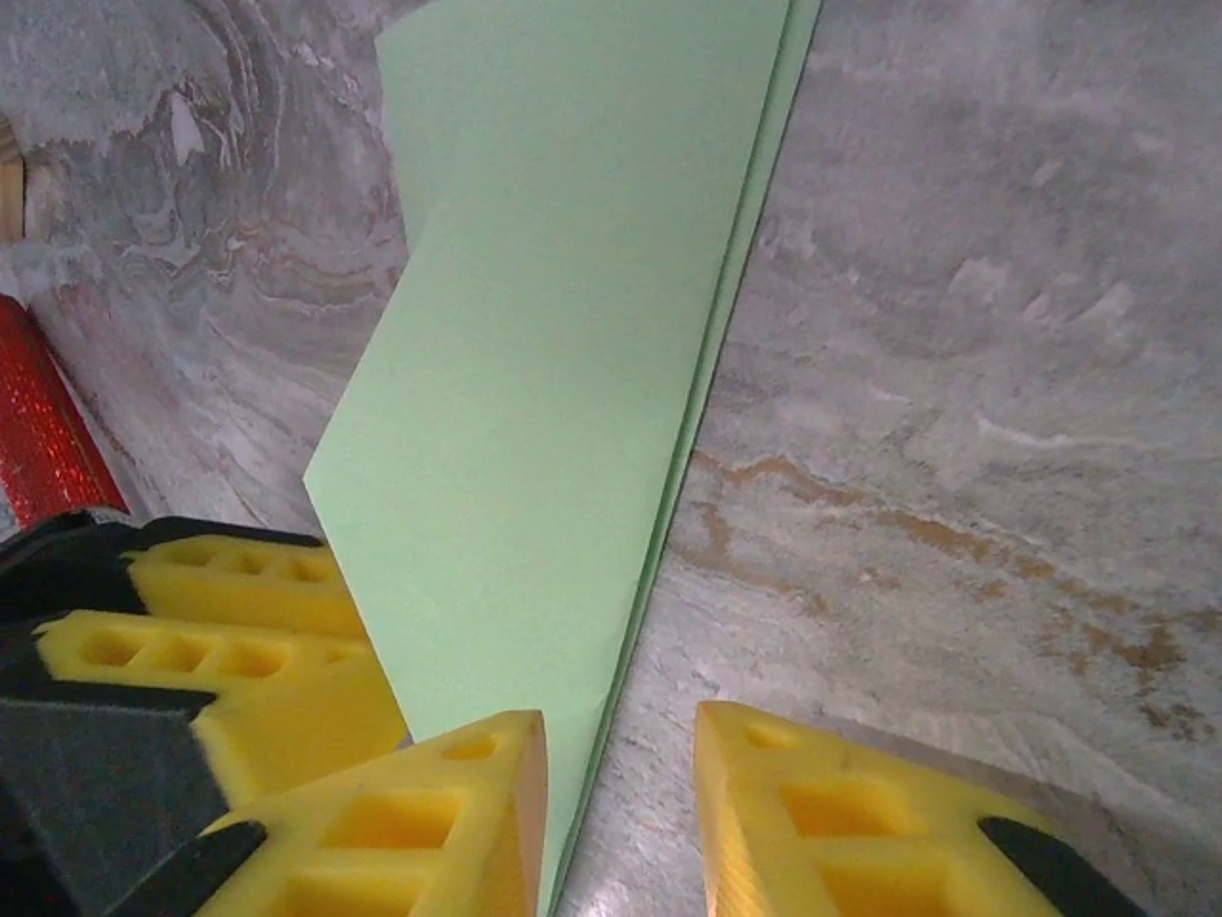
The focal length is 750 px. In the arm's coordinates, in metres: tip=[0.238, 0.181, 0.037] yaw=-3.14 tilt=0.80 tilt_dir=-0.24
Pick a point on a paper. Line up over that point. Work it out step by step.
Paper: pixel (587, 144)
Where the gripper would land: (737, 665)
Offset right in the image ≈ -0.026 m
Offset up in the image ≈ 0.074 m
Image right, in the arm's axes = (cos(yaw), sin(yaw)) = (cos(-3.14), sin(-3.14)) = (-1.000, -0.002)
Image up, in the arm's axes = (-sin(yaw), cos(yaw)) = (0.002, -1.000)
Move = offset right * image right + offset up * image up = -0.026 * (-1.000, -0.002) + 0.074 * (0.002, -1.000) = (0.026, -0.074) m
Target = tip + move = (0.238, 0.181) + (0.026, -0.074) = (0.264, 0.107) m
Distance to move = sqrt(0.026^2 + (-0.074)^2) = 0.078 m
Lined up before moving (within 0.02 m)? 0.078 >= 0.02, so no
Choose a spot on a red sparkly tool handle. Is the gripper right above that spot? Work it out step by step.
Red sparkly tool handle: pixel (52, 469)
Where the gripper would land: (737, 665)
Offset right in the image ≈ -0.341 m
Offset up in the image ≈ -0.027 m (measured parallel to the ground, though from here the point appears above the landing spot)
Image right, in the arm's axes = (cos(yaw), sin(yaw)) = (cos(-3.14), sin(-3.14)) = (-1.000, -0.002)
Image up, in the arm's axes = (-sin(yaw), cos(yaw)) = (0.002, -1.000)
Move = offset right * image right + offset up * image up = -0.341 * (-1.000, -0.002) + (-0.027) * (0.002, -1.000) = (0.341, 0.028) m
Target = tip + move = (0.238, 0.181) + (0.341, 0.028) = (0.579, 0.209) m
Distance to move = sqrt(0.341^2 + 0.028^2) = 0.342 m
Lined up (within 0.02 m)? 0.342 >= 0.02, so no
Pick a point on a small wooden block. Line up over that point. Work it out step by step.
Small wooden block: pixel (14, 218)
Where the gripper would land: (737, 665)
Offset right in the image ≈ -0.421 m
Offset up in the image ≈ 0.082 m
Image right, in the arm's axes = (cos(yaw), sin(yaw)) = (cos(-3.14), sin(-3.14)) = (-1.000, -0.002)
Image up, in the arm's axes = (-sin(yaw), cos(yaw)) = (0.002, -1.000)
Move = offset right * image right + offset up * image up = -0.421 * (-1.000, -0.002) + 0.082 * (0.002, -1.000) = (0.421, -0.081) m
Target = tip + move = (0.238, 0.181) + (0.421, -0.081) = (0.659, 0.100) m
Distance to move = sqrt(0.421^2 + (-0.081)^2) = 0.429 m
Lined up before moving (within 0.02 m)? 0.429 >= 0.02, so no
